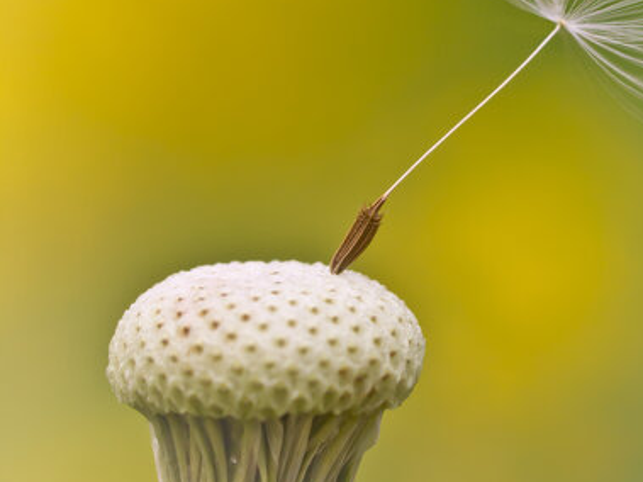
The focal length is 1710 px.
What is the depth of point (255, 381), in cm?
5.8
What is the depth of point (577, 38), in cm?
6.9
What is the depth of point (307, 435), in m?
0.061
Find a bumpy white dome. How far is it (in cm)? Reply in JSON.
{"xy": [263, 343], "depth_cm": 5.8}
